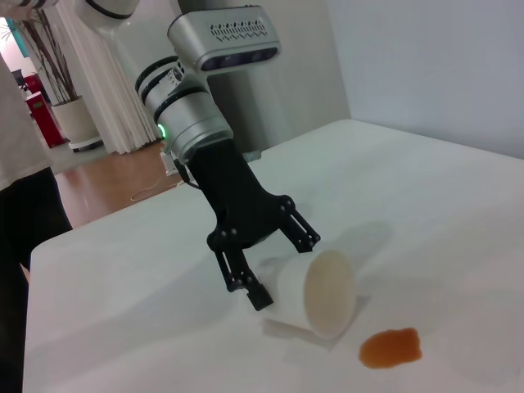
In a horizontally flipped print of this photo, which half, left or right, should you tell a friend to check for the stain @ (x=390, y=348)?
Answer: left
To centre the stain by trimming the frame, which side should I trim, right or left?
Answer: left
